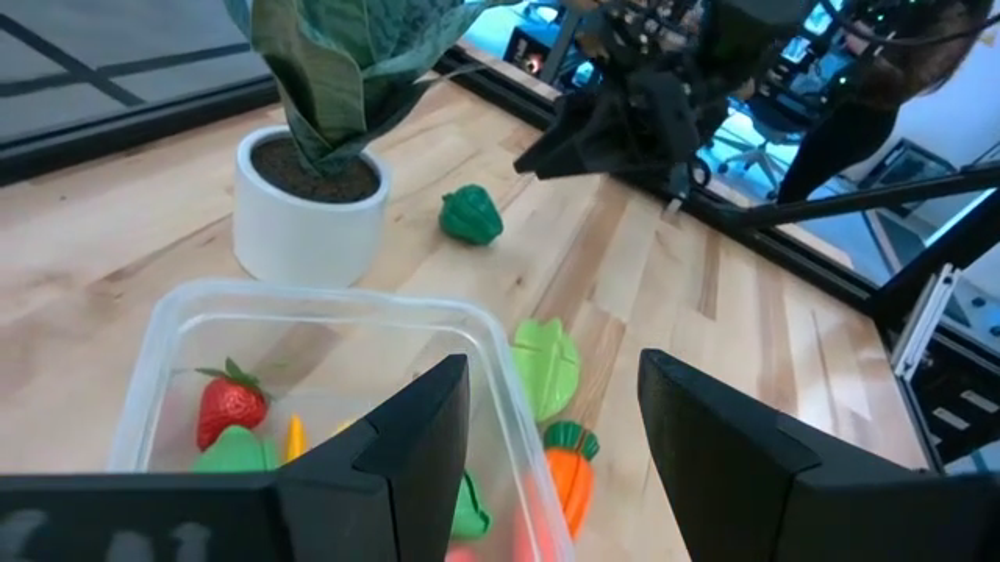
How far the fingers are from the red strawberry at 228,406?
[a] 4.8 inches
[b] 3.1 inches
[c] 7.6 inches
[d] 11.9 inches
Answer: [c] 7.6 inches
